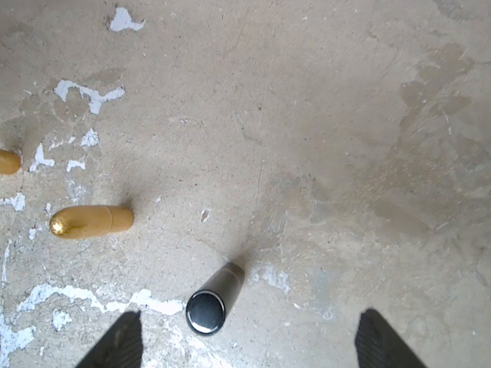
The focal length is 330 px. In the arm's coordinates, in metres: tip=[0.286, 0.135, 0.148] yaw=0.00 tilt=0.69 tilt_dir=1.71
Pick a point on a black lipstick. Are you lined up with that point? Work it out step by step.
Black lipstick: at (213, 299)
Spot straight below the gripper: (271, 266)
Offset right in the picture ≈ -0.025 m
Offset up in the picture ≈ -0.006 m
Picture right, in the arm's axes = (cos(yaw), sin(yaw)) = (cos(0.00), sin(0.00)) = (1.000, 0.000)
Picture up, in the arm's axes = (-sin(yaw), cos(yaw)) = (0.000, 1.000)
Move = offset right · picture right + offset up · picture up = -0.025 · (1.000, 0.000) + (-0.006) · (0.000, 1.000) = (-0.025, -0.006) m
New position = tip + move = (0.286, 0.135) + (-0.025, -0.006) = (0.261, 0.129) m
Length of the move = √((-0.025)² + (-0.006)²) = 0.026 m
Lined up (within 0.02 m)? 0.026 ≥ 0.02, so no
